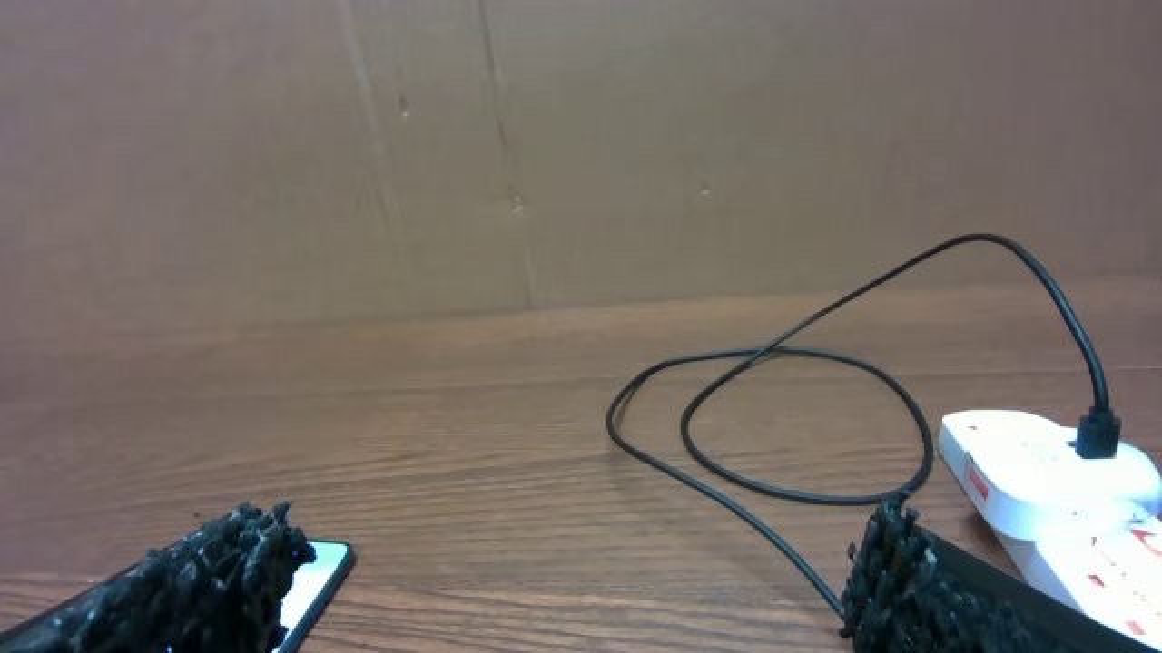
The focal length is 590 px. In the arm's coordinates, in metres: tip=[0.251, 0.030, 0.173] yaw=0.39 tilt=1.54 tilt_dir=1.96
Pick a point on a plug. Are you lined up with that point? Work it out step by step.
Plug: pixel (1099, 428)
Going straight down, the gripper lands: below the image
Gap right in the image ≈ 0.220 m
Gap up in the image ≈ 0.145 m
Image right, in the arm's axes = (cos(yaw), sin(yaw)) = (cos(0.39), sin(0.39)) = (0.925, 0.380)
Image up, in the arm's axes = (-sin(yaw), cos(yaw)) = (-0.380, 0.925)
Move = gap right × image right + gap up × image up = 0.220 × (0.925, 0.380) + 0.145 × (-0.380, 0.925) = (0.148, 0.218) m
Goal = tip + move = (0.251, 0.030) + (0.148, 0.218) = (0.399, 0.248) m
Distance to move = √(0.148² + 0.218²) = 0.263 m
Lined up (within 0.02 m)? 0.263 ≥ 0.02, so no
